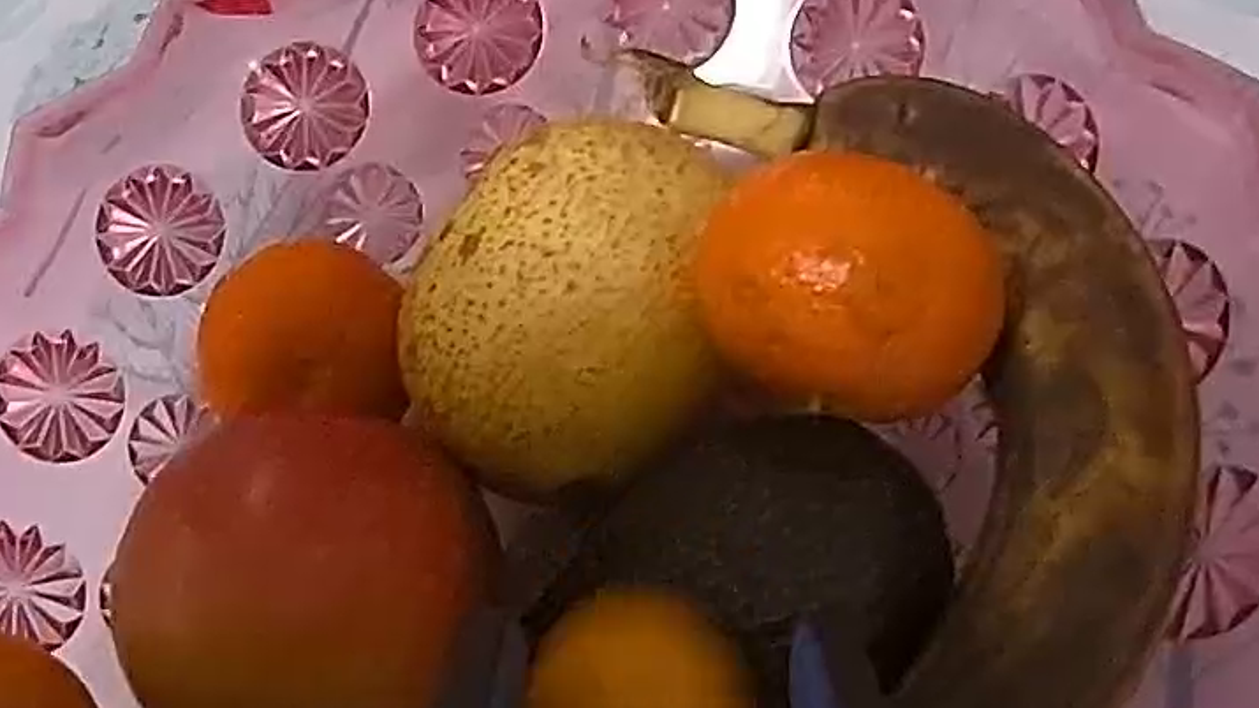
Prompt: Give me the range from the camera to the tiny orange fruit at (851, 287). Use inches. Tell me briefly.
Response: Along the camera's viewing axis, the tiny orange fruit at (851, 287) is 5.7 in out.

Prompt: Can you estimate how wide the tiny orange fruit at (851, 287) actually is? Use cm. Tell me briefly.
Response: The width of the tiny orange fruit at (851, 287) is 4.6 cm.

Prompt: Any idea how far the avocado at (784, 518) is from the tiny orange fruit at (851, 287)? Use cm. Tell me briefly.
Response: Straight-line distance, the avocado at (784, 518) to the tiny orange fruit at (851, 287): 3.5 cm.

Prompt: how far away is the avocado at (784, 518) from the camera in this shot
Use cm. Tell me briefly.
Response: The distance between the lens and the avocado at (784, 518) is 15.5 cm.

